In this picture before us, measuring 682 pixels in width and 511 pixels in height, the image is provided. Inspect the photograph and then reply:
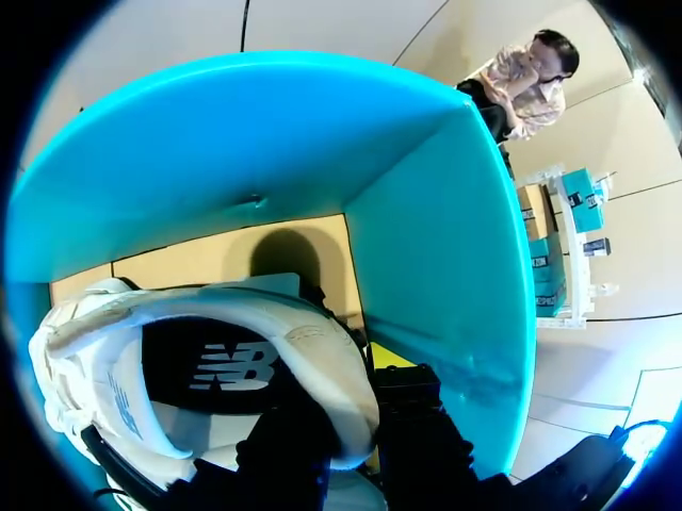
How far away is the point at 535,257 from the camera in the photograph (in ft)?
2.962

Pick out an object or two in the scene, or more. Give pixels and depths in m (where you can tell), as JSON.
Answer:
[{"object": "shoe", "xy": [214, 363]}, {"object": "teal box wall", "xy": [214, 149], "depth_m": 0.055}]

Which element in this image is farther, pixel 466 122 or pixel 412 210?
pixel 412 210

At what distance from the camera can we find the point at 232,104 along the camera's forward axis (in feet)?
0.132

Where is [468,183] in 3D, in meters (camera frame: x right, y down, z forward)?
(0.039, -0.027, 0.067)

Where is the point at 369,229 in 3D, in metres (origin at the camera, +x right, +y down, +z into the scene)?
(0.009, -0.021, 0.145)

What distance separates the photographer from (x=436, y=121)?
67mm

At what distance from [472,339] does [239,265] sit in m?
0.151

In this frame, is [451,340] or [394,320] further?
[394,320]

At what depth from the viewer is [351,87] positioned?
1.82 inches

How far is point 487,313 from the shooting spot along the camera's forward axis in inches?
2.75

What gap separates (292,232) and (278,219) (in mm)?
16

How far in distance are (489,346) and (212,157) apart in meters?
0.121

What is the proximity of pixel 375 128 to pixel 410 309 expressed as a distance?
90mm

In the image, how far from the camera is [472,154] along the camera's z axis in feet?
0.204

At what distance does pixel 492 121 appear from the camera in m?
0.628

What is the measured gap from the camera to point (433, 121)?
0.067m

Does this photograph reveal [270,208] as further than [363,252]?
No
